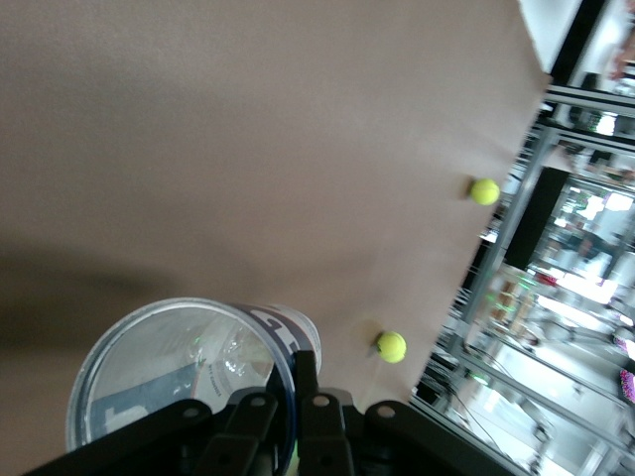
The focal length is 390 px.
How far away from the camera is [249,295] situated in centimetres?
44.9

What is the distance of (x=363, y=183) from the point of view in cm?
55.1

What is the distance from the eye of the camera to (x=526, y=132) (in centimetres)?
122.0

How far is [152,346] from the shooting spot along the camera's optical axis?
18.9cm

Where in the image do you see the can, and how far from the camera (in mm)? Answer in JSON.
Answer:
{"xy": [170, 382], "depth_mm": 199}

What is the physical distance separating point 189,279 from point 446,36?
0.50 metres

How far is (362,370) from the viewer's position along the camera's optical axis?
0.89m

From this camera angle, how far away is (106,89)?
0.25 metres

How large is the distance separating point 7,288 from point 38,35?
0.513ft

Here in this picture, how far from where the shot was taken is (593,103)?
43.23 inches

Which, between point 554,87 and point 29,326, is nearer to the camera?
point 29,326

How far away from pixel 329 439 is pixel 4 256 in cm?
25.1

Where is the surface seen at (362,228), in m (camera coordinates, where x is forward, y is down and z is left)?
(0.605, -0.021, -0.066)

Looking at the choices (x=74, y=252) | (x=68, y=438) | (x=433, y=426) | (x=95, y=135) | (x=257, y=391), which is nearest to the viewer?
(x=433, y=426)

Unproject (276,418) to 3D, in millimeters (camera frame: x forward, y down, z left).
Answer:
(115, 53, 13)

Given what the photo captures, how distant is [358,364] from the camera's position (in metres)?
0.86

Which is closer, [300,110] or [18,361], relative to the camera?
[18,361]

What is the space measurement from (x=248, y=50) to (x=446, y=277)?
1001 mm
